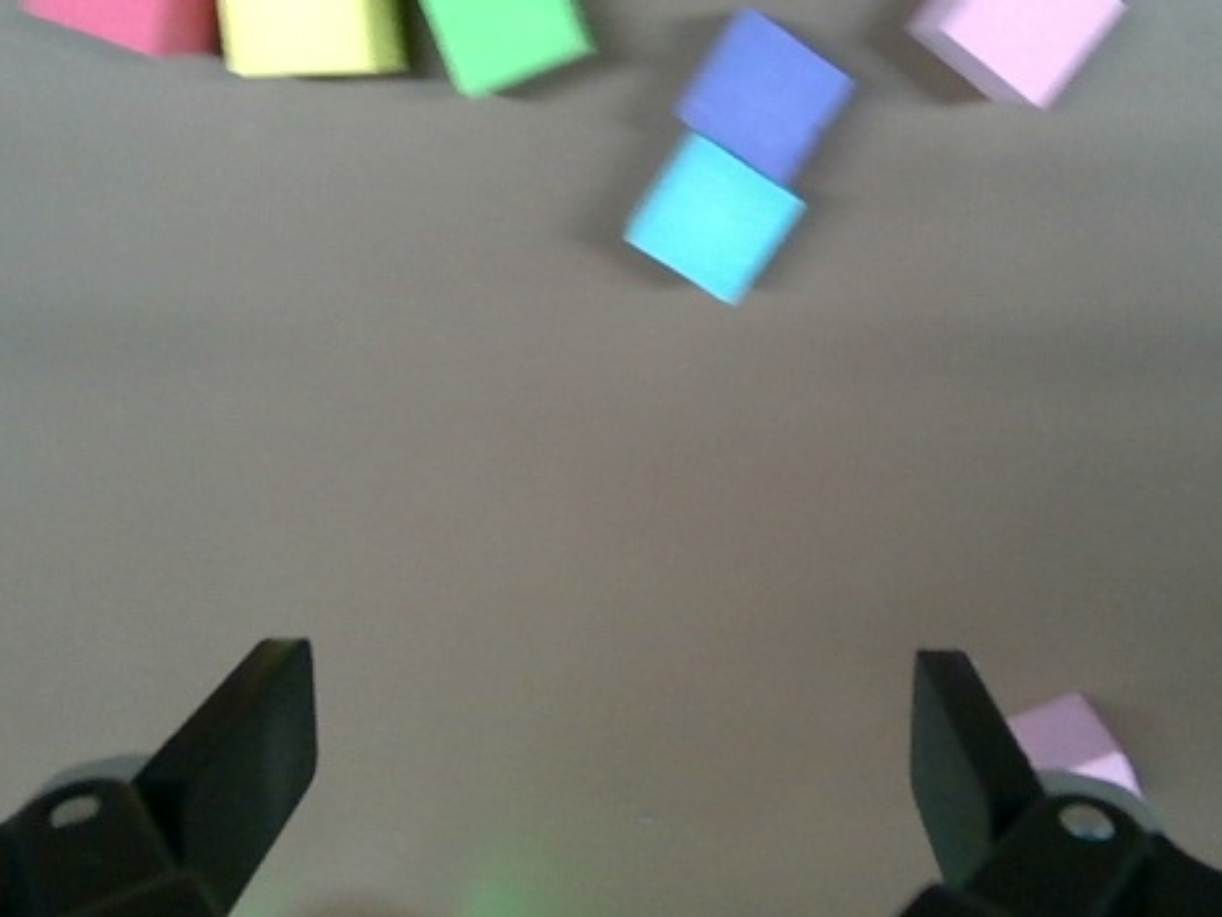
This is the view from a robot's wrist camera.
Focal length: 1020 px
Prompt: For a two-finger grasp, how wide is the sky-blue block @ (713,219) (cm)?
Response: 6.5

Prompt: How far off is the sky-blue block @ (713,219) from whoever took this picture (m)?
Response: 0.487

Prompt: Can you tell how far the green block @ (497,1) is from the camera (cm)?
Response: 45.7

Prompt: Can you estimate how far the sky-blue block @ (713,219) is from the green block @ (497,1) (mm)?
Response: 140

